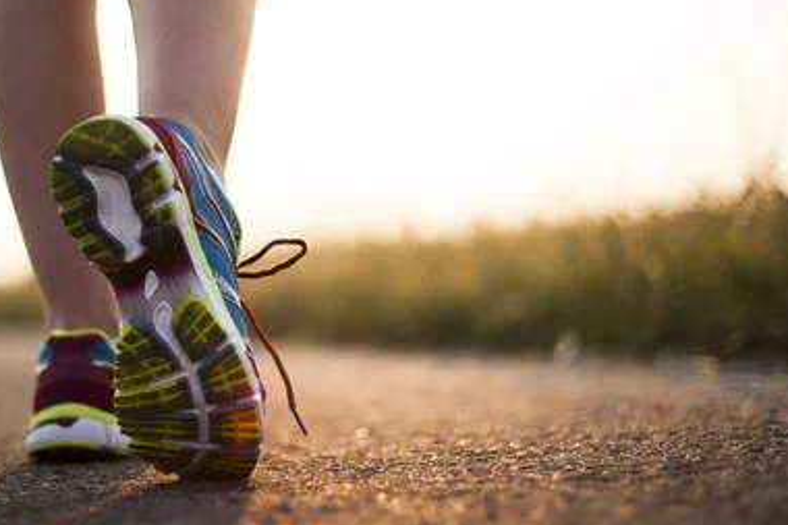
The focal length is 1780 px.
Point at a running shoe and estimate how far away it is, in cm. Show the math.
Position in the image: (169, 291)
Opposite edges: (119, 117), (222, 478)
Size in the image = √((222 - 119)² + (478 - 117)²) = 375 px
Actual size ≈ 24.0 cm
Distance from the camera = focal length · actual size / size in the image = 1780 · 24.0 / 375 = 113.9 cm
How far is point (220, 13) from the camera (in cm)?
125.4
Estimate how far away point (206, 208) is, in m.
1.190
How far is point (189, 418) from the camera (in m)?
1.121
